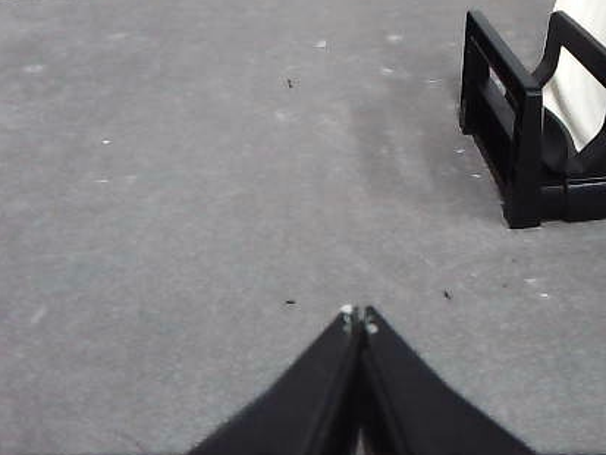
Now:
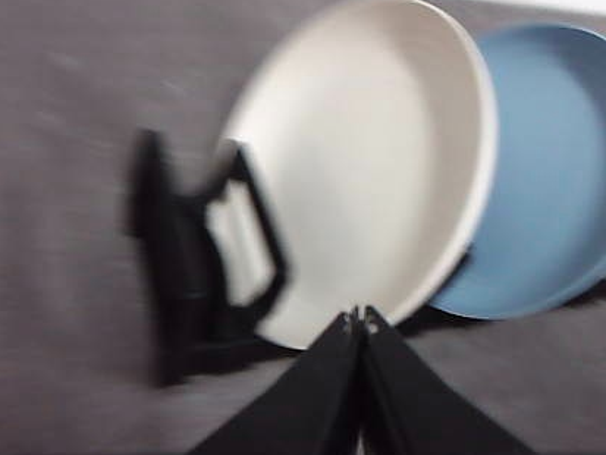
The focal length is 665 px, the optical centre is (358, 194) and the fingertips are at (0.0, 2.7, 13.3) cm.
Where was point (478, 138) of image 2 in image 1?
out of view
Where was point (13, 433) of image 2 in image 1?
[386, 251]
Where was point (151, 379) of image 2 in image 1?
[503, 222]
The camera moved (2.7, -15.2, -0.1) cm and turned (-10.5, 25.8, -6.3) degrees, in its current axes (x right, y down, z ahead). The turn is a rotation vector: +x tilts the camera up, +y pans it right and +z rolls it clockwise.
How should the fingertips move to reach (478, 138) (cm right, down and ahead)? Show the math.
Match in image 1: out of view, so can't triangulate
Depth ≈ 32.0 cm
Right of the camera = (x - centre x) · depth / focal length = (478 - 358) · 32.0 / 665 = 5.8 cm
Down from the camera = (y - centre y) · depth / focal length = (138 - 194) · 32.0 / 665 = -2.7 cm
Offset = (right, down, depth) - fingertips = (5.8, -2.7, 32.0) - (0.0, 2.7, 13.3) = (5.8, -5.4, 18.7) cm
Between the fingers? no
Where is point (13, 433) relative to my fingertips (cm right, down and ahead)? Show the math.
Match in image 1: (386, 251)
Lens distortion: small
With the camera's turn undone = (386, 251) rotated by (10.5, -25.8, 6.3) degrees = (70, 112)
Shift in y = 112 - 433 = -321 px
Pixels from centre = 112 - 194 = -82 px
Depth = (focal length · move down - pixels from centre · move ahead) / shift = (665 · (-15.2) - (-82) · (-0.1)) / (-321) = (-10108 - 8.2) / (-321) = -10116.2 / (-321) = 31.5 cm
Right of the camera = (x - centre x) · depth / focal length = (13 - 358) · 31.5 / 665 = -16.3 cm
Down from the camera = (y - centre y) · depth / focal length = (433 - 194) · 31.5 / 665 = 11.3 cm
Offset = (right, down, depth) - fingertips = (-16.3, 11.3, 31.5) - (0.0, 2.7, 13.3) = (-16.3, 8.6, 18.2) cm
Between the fingers? no
